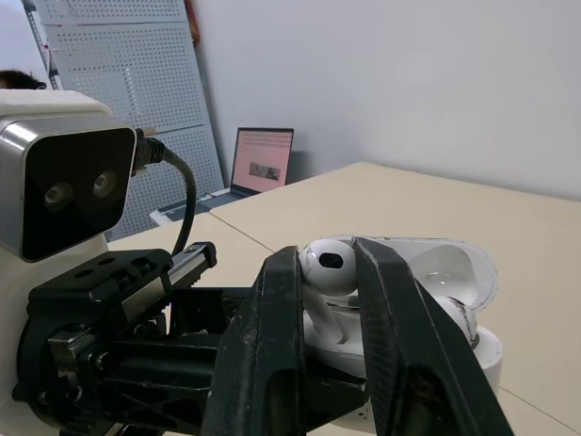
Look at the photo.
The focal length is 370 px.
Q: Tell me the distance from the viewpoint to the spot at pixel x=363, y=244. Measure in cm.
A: 9.4
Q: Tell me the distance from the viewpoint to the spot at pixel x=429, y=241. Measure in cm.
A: 9.9
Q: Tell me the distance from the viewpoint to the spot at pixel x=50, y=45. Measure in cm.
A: 115.0
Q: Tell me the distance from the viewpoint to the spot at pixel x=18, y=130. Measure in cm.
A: 9.1
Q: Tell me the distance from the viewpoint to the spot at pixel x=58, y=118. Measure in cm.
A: 10.3
